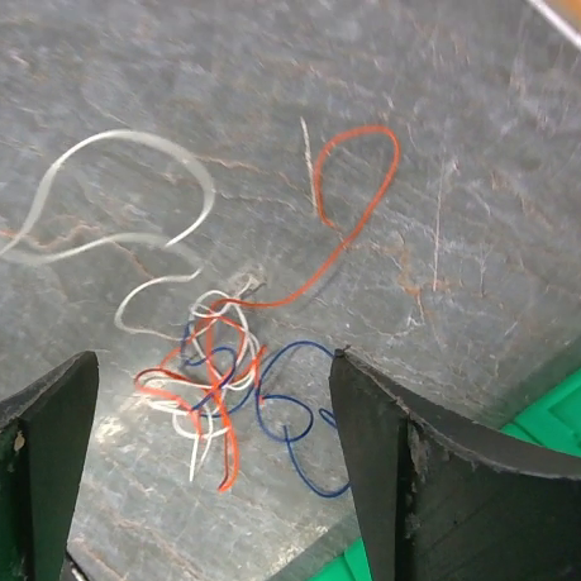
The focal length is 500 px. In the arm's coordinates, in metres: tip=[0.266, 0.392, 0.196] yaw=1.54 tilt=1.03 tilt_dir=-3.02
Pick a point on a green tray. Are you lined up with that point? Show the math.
Green tray: at (580, 418)
Going straight down, the gripper lands at: (280, 366)
Error right in the image ≈ 0.155 m
Error up in the image ≈ -0.027 m
Image right, in the arm's axes = (cos(yaw), sin(yaw)) = (cos(1.54), sin(1.54)) = (0.031, 1.000)
Image up, in the arm's axes = (-sin(yaw), cos(yaw)) = (-1.000, 0.031)
Move = error right × image right + error up × image up = 0.155 × (0.031, 1.000) + (-0.027) × (-1.000, 0.031) = (0.032, 0.154) m
New position = tip + move = (0.266, 0.392) + (0.032, 0.154) = (0.298, 0.546) m
Distance to move = √(0.032² + 0.154²) = 0.157 m
Lined up (within 0.02 m)? 0.157 ≥ 0.02, so no
